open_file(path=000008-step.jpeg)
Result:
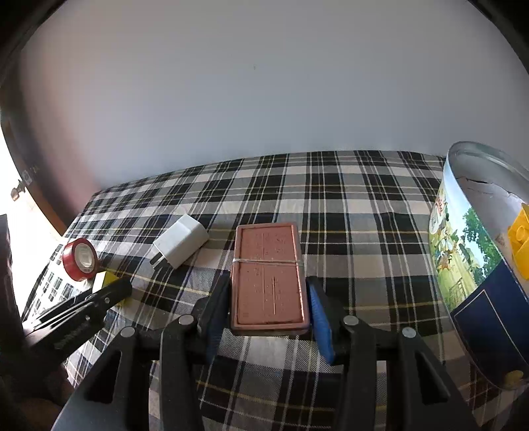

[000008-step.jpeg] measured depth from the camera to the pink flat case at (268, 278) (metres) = 0.110
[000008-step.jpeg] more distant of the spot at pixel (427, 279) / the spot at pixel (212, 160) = spot at pixel (212, 160)
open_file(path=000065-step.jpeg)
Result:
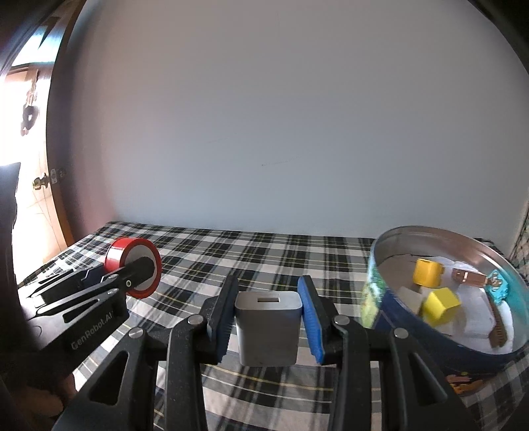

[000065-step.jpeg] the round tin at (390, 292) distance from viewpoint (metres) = 0.138
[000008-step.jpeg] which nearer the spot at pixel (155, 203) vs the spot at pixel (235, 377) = spot at pixel (235, 377)
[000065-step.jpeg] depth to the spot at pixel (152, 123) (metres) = 0.380
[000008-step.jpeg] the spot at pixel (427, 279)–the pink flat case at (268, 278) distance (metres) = 0.124
